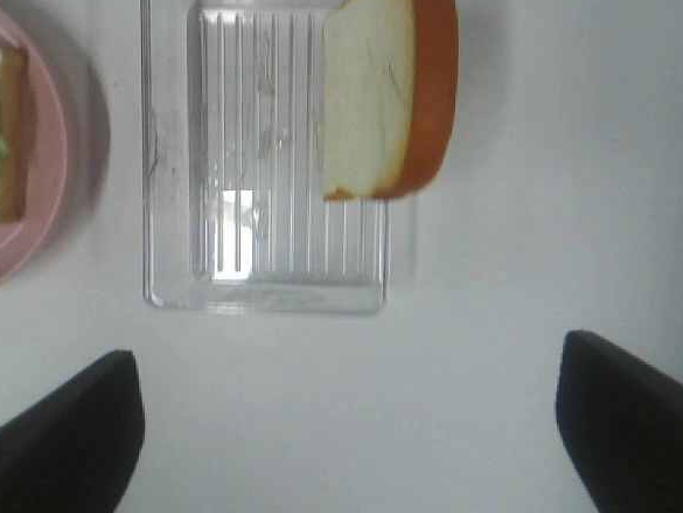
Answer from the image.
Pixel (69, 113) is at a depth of 13.7 inches.
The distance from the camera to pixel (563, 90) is 13.3 inches.
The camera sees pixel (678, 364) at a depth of 13.8 inches.
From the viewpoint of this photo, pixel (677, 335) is 13.8 inches away.
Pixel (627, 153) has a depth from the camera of 13.4 inches.
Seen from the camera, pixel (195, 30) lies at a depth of 13.8 inches.
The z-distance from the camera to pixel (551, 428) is 14.3 inches.
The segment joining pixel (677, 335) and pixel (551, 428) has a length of 3.6 inches.
